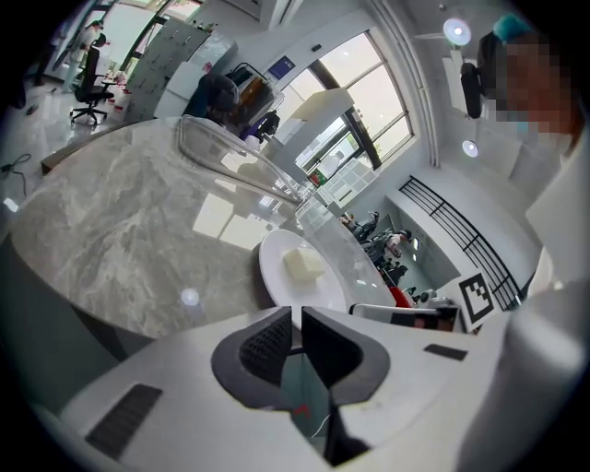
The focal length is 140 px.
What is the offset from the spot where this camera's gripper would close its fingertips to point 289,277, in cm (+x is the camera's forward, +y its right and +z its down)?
(4.6, -1.5, -0.6)

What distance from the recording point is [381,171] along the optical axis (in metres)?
3.656

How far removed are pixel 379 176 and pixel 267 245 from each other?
10.928 feet

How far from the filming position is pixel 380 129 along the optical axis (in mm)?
3010

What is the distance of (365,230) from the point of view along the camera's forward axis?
381.8 cm

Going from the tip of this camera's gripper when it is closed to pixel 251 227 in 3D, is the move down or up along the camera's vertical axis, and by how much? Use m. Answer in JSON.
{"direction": "up", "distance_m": 0.064}

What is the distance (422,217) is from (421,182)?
60.60 inches

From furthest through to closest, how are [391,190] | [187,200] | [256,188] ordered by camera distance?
[391,190], [256,188], [187,200]

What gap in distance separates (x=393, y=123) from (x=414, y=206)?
2.575 metres

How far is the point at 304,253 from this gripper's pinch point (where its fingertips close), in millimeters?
66

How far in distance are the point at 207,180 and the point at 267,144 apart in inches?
98.15

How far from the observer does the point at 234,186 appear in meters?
0.205

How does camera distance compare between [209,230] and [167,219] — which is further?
[209,230]

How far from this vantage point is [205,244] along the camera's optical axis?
105 millimetres

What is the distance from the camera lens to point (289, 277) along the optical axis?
0.154 meters

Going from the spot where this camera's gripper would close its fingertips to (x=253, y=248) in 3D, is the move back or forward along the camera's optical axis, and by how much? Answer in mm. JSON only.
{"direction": "forward", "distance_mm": 38}

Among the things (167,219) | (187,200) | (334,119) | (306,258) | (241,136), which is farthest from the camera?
(241,136)

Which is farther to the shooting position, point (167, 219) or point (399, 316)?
point (399, 316)

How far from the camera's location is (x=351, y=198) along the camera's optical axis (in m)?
2.910

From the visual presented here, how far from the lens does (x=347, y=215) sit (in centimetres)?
405.0

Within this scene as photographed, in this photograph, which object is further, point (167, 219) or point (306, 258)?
point (306, 258)

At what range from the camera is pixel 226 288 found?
95mm

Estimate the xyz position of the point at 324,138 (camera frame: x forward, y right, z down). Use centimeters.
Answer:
(296.7, 70.5, -239.0)

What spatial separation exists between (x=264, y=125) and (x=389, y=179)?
408.3cm

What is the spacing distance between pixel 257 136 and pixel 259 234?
277.5 cm

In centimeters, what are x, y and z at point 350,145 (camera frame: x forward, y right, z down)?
(319.6, 146.1, -243.7)

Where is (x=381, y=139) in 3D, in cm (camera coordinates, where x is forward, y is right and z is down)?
(323.9, 250.8, -285.1)
